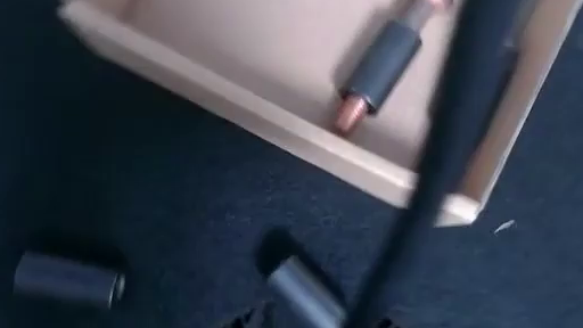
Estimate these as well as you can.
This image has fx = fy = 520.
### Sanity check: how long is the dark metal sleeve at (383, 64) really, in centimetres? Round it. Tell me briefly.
I make the dark metal sleeve at (383, 64) about 4 centimetres.

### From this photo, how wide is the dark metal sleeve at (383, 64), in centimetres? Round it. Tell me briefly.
It measures about 2 centimetres.

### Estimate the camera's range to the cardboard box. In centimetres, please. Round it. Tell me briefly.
Roughly 23 centimetres.

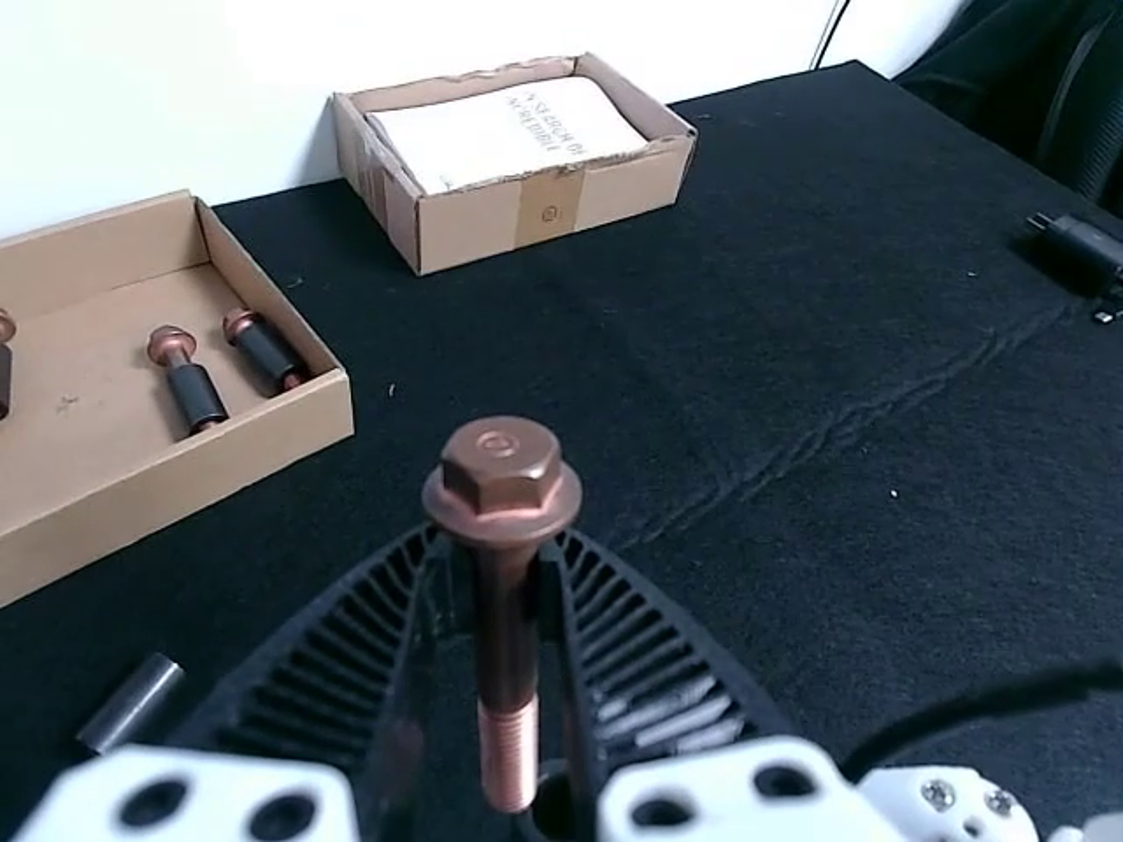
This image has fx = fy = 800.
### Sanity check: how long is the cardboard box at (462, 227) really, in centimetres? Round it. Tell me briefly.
I make the cardboard box at (462, 227) about 19 centimetres.

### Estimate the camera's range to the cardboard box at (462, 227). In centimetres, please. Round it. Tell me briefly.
Roughly 39 centimetres.

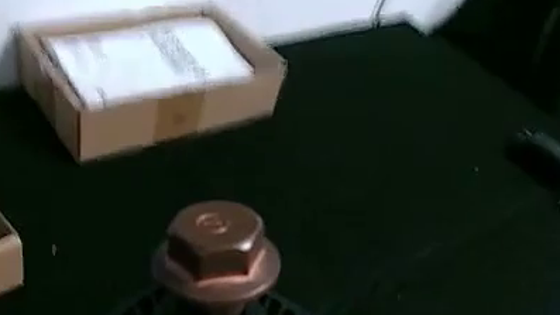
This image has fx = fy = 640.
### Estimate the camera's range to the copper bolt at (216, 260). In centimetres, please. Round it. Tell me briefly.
Roughly 11 centimetres.

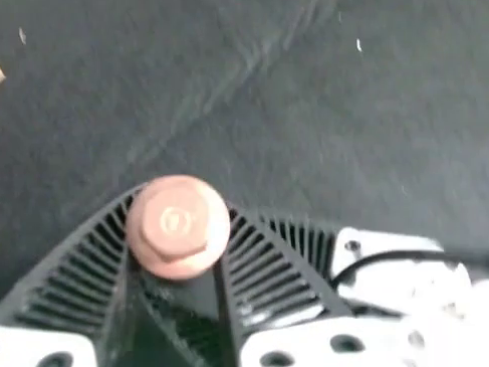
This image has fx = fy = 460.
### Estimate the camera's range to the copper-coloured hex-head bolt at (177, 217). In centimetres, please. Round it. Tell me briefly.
Roughly 10 centimetres.

